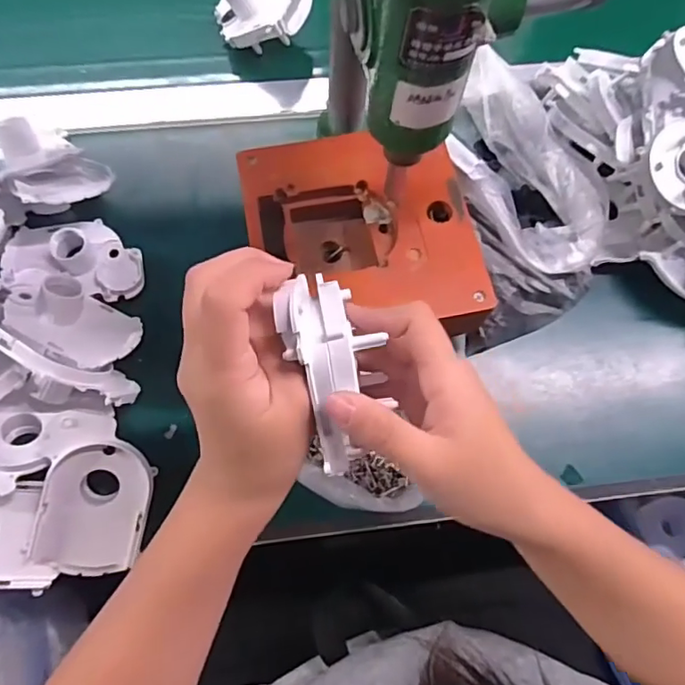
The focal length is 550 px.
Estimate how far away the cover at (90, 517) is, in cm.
35.7
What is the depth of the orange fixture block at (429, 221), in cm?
38.9
